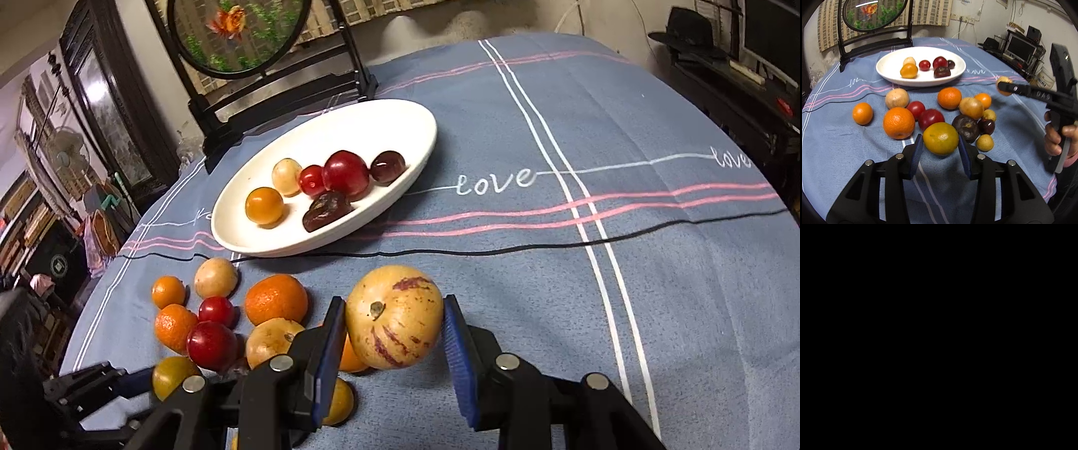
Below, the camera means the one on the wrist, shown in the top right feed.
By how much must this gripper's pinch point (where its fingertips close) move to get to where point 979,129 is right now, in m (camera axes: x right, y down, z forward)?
(0.062, -0.003, 0.026)

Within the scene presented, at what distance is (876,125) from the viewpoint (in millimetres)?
156

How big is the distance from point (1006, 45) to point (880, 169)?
1.815 metres

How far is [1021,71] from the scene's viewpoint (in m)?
0.759

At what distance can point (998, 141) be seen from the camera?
0.157 m

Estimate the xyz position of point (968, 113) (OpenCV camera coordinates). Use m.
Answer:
(0.046, 0.006, 0.166)

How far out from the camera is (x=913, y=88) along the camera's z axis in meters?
0.225

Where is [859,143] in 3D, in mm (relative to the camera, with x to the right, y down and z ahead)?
(-121, 52, 120)

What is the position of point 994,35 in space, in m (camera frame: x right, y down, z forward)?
(0.769, -1.040, 1.067)

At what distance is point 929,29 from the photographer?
90.1 cm

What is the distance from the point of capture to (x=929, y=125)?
13.8 cm

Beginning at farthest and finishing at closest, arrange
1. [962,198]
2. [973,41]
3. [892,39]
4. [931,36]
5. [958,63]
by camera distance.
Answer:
[973,41], [931,36], [892,39], [958,63], [962,198]

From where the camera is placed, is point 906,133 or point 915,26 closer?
point 906,133

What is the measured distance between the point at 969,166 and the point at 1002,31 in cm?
184.0

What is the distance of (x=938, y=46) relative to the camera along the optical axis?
0.453m

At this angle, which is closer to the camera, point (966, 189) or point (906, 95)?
point (966, 189)

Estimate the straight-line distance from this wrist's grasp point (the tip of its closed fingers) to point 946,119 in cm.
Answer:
5.6

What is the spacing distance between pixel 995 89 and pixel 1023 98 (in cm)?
11.6

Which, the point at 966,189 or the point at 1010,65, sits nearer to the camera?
the point at 966,189

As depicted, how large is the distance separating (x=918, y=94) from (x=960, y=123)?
0.111 m

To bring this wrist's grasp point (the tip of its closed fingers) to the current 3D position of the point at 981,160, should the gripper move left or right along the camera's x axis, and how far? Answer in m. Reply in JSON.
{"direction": "right", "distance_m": 0.033}

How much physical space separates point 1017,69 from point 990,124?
1.057 metres

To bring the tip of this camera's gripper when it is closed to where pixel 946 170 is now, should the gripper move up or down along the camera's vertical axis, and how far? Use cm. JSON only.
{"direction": "down", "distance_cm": 4.6}

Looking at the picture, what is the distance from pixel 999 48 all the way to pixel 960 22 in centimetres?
67.9

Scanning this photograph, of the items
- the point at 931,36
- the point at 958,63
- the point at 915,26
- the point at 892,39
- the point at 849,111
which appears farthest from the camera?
the point at 931,36

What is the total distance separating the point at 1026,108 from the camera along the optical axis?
229 millimetres

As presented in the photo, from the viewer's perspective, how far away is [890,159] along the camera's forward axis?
71 millimetres
